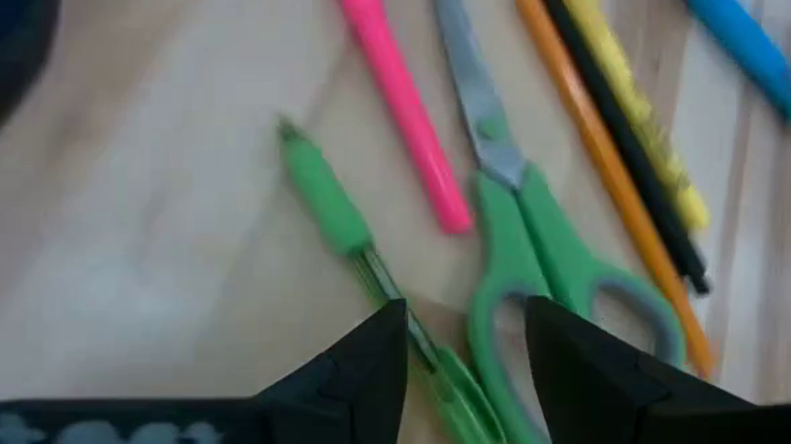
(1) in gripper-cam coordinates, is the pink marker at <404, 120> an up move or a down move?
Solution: Up
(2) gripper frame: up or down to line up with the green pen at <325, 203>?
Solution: Up
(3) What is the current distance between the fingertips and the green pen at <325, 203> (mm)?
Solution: 52mm
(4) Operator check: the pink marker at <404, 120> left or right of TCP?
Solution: Left
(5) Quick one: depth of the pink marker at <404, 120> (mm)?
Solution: 137mm
